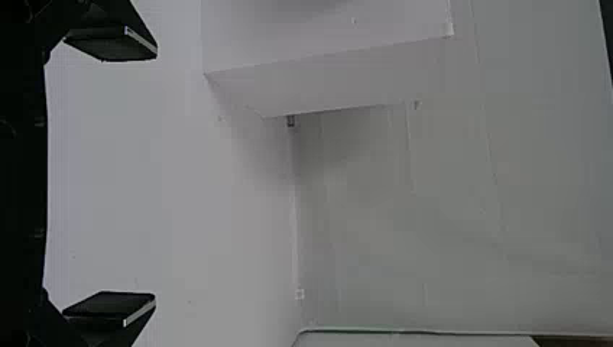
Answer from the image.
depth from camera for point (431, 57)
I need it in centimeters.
around 50.6 centimeters
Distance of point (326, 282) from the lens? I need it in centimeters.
around 98.3 centimeters
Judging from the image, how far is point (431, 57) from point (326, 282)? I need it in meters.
around 0.727 meters
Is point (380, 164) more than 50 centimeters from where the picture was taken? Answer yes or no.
yes
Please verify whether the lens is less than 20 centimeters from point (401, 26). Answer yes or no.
no
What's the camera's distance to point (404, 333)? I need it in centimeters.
around 92.9 centimeters
